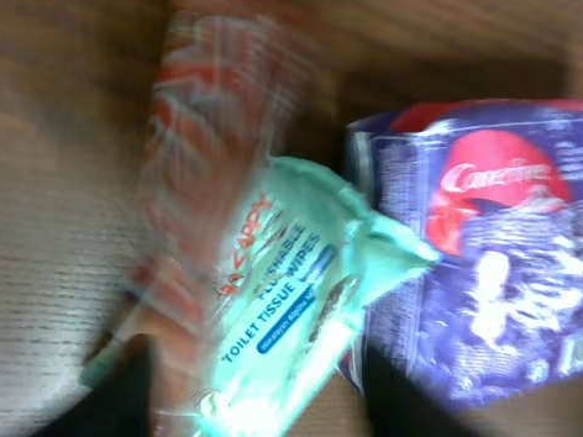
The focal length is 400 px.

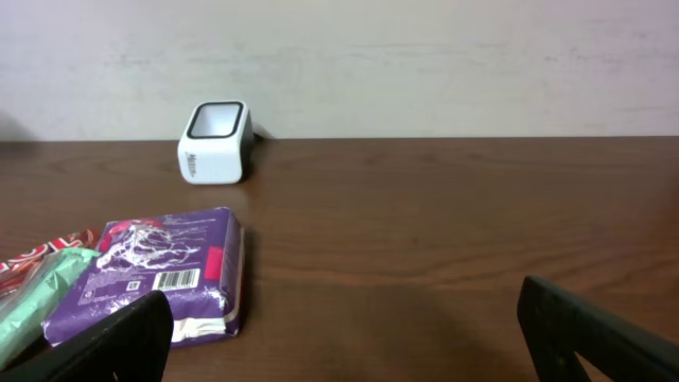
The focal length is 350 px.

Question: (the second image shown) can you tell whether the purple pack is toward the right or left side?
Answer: left

